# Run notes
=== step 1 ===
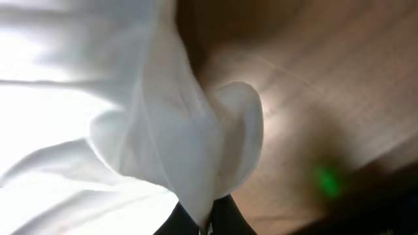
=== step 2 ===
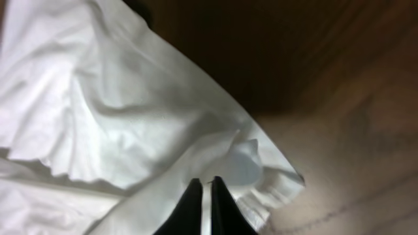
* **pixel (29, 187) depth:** 9.1 in
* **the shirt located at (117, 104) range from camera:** 7.3 in
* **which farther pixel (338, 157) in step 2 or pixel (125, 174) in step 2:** Pixel (125, 174) in step 2
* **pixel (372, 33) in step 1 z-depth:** 4.1 in
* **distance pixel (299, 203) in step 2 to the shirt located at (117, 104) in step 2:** 6.6 in
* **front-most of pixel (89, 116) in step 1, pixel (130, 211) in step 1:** Pixel (89, 116) in step 1
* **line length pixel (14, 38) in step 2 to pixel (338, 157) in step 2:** 12.1 in
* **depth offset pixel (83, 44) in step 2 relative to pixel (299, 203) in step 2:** 1.2 in
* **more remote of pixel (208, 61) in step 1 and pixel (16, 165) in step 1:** Pixel (16, 165) in step 1
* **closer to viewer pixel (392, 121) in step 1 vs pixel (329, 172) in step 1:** Pixel (392, 121) in step 1
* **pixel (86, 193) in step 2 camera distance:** 8.2 in
